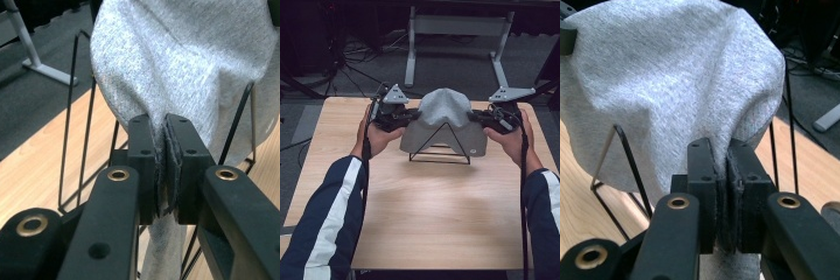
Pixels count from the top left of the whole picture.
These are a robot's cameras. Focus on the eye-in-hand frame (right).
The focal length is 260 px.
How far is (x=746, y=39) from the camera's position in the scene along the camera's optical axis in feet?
0.430

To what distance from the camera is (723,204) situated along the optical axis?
0.299 ft

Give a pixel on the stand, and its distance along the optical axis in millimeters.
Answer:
(627,151), 177 millimeters

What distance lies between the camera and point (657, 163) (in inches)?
5.89

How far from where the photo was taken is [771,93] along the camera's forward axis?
11.6cm

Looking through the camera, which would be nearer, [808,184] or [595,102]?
[595,102]

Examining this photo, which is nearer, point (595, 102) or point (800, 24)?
point (595, 102)

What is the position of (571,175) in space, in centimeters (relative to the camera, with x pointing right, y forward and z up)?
(-15.9, 32.1, -4.3)

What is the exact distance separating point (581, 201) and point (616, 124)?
0.172 metres

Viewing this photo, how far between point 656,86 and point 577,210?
206mm

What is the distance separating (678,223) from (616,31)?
0.139 m

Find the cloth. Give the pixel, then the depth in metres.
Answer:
(668, 74), 0.162 metres

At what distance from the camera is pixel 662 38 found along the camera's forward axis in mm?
162

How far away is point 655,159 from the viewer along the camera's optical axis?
0.498 ft

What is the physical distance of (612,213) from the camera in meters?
0.294

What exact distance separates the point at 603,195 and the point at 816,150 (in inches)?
11.86

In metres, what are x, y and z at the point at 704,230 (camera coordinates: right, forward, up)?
(0.001, 0.078, -0.027)

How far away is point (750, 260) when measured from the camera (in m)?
0.089

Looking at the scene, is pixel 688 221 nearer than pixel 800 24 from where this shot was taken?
Yes
